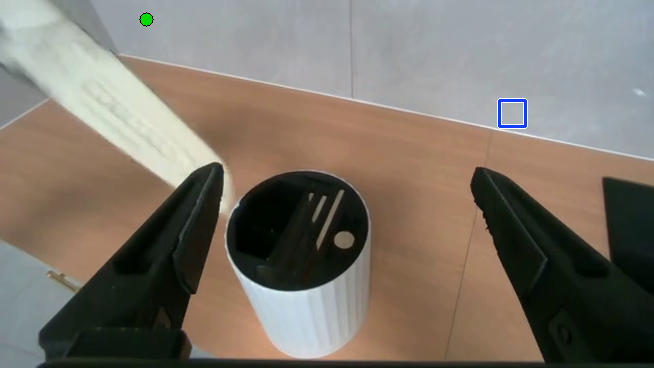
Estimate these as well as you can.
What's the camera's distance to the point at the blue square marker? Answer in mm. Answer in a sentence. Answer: The point at the blue square marker sits 680 millimeters from the camera.
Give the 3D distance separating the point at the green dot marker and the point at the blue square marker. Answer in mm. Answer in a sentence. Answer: Measured point to point, the point at the green dot marker and the point at the blue square marker are 959 millimeters apart.
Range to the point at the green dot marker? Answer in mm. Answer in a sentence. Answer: The depth at the point at the green dot marker is 915 millimeters.
